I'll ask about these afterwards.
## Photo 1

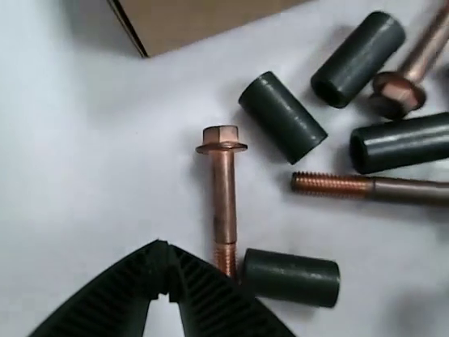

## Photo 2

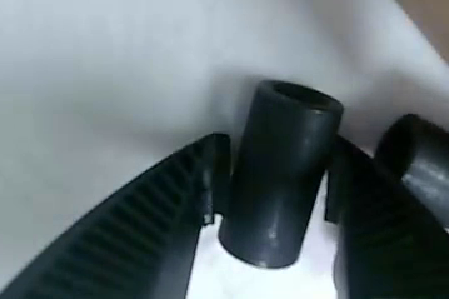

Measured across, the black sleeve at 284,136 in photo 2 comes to 1.9 centimetres.
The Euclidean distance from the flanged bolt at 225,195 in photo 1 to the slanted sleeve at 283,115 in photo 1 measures 3.9 centimetres.
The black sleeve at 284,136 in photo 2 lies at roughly 12.1 centimetres from the camera.
